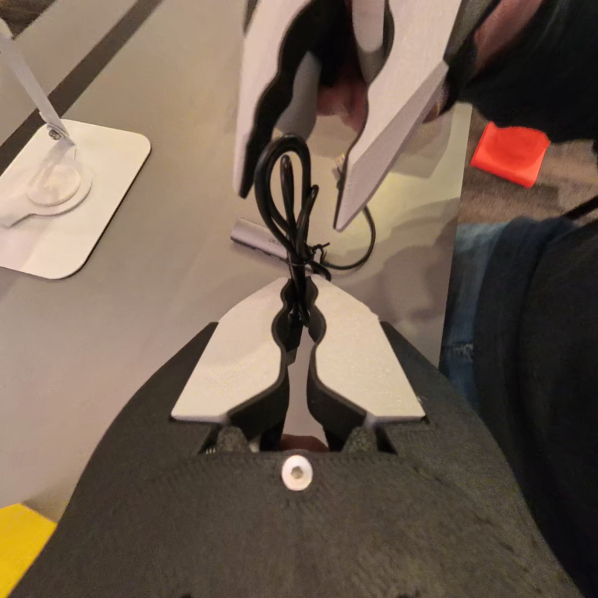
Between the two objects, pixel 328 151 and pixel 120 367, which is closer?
pixel 120 367

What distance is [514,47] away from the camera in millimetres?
158

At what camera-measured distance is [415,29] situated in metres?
0.087

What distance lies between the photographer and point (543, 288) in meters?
0.238

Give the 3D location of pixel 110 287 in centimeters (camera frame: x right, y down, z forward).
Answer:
(-21.1, -1.3, 28.1)

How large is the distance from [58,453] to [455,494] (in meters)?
0.324

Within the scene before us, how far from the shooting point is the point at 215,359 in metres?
0.079

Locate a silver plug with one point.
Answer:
(339, 162)

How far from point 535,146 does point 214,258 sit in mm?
1530

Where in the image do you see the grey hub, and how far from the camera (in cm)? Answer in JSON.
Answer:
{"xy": [255, 236], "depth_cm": 28.5}

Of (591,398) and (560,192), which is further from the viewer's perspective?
(560,192)

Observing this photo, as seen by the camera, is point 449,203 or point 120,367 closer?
point 120,367

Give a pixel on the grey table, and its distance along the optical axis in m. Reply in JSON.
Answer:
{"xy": [162, 307], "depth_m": 0.273}

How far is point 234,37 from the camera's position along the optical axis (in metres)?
0.425

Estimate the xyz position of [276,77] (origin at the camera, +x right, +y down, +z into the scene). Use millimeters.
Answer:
(-9, -91, 103)

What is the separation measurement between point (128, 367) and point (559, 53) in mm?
416

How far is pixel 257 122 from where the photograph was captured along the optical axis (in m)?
0.107

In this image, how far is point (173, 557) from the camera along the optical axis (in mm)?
39

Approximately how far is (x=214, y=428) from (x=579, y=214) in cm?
93.5

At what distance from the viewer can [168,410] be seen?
6.4cm
